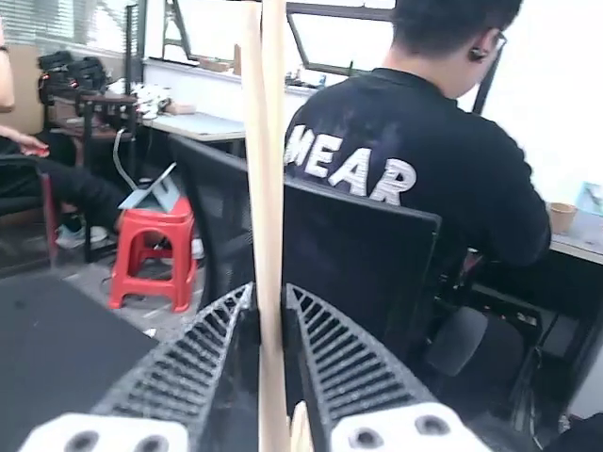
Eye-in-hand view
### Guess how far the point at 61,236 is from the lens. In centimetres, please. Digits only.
219.4

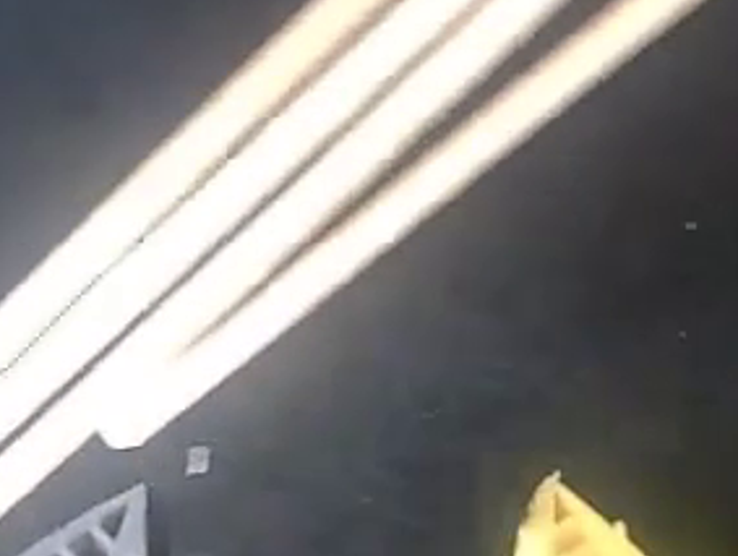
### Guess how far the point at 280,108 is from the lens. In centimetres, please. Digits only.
15.7

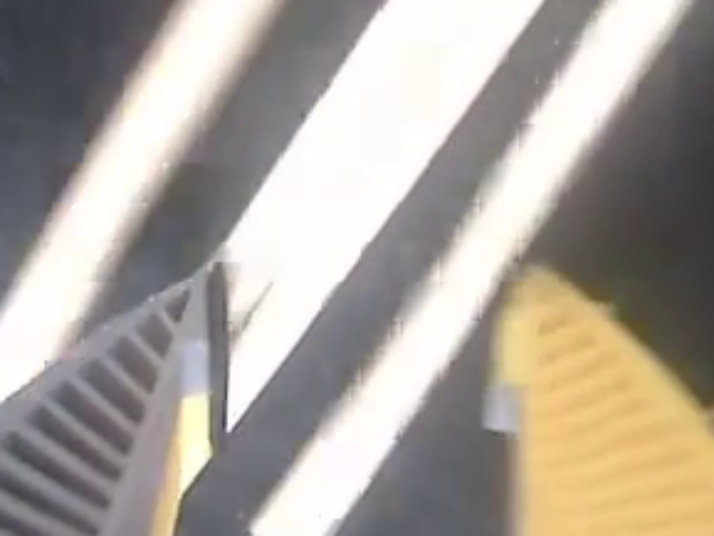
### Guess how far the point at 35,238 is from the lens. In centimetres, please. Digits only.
12.2

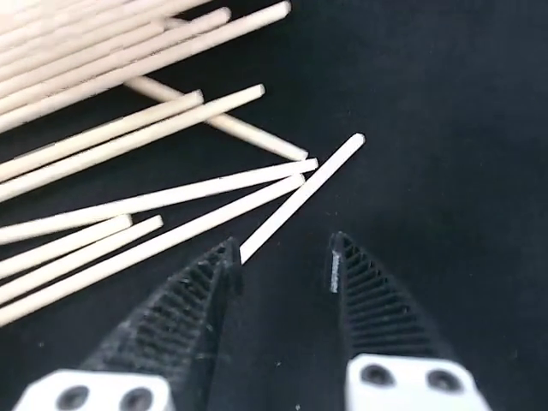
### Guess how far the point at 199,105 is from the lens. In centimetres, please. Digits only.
16.9

